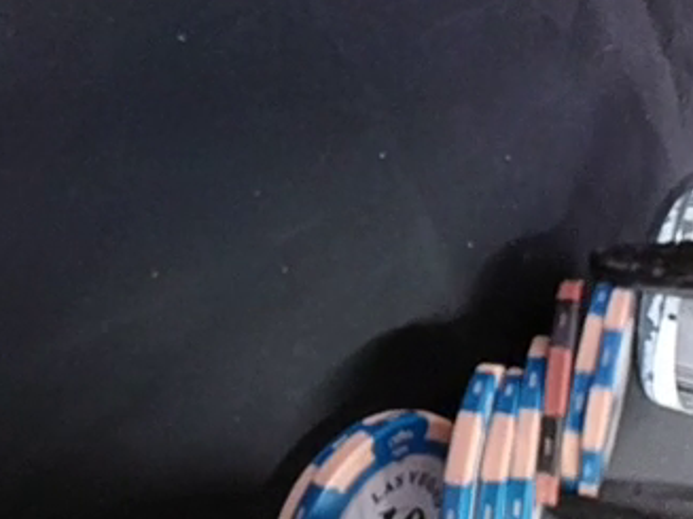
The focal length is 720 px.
Please tell me the depth of point (573, 496) as seen from the camera. 4.8 inches
What's the camera depth reading for point (507, 187)? 4.6 inches
how much further back is point (505, 92) compared to point (170, 471) 1.1 inches
